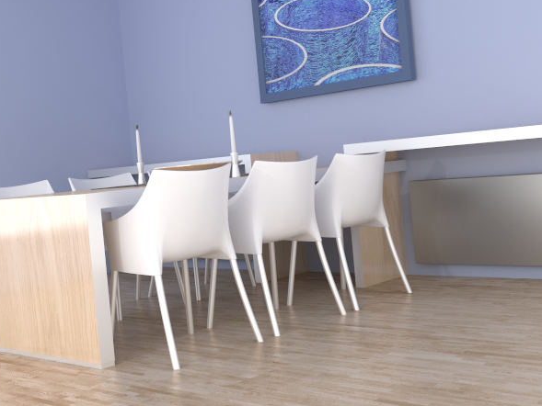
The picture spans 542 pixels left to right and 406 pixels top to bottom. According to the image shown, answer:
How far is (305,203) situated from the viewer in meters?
3.92

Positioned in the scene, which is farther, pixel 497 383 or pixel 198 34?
pixel 198 34

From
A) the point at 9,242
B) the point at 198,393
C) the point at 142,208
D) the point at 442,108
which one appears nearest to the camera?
the point at 198,393

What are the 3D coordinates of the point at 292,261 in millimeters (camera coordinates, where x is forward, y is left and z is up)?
(4397, -114, -313)

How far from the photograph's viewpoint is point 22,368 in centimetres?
350

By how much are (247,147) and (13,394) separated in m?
3.16

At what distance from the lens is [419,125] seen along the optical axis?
4.93m

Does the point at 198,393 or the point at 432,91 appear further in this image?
the point at 432,91

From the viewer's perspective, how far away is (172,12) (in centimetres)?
635

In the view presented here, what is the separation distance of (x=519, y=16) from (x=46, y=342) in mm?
2974

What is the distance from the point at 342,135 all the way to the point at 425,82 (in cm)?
71

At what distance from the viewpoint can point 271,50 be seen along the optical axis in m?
5.60

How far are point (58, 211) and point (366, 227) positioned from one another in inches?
78.1

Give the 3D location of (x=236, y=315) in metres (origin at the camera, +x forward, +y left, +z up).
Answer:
(4.26, 0.18, -0.58)

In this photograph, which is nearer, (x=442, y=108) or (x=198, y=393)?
(x=198, y=393)

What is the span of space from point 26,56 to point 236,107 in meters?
1.65

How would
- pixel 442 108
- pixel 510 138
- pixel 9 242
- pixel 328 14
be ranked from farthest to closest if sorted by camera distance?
pixel 328 14 → pixel 442 108 → pixel 510 138 → pixel 9 242

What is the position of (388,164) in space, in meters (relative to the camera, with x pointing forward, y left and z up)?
(4.88, -0.71, 0.23)

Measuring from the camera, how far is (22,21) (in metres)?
6.14

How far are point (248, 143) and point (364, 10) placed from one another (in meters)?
1.39

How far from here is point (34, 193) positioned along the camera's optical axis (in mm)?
4556

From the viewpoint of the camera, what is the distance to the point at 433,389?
265 cm

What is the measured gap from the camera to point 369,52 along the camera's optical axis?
504cm
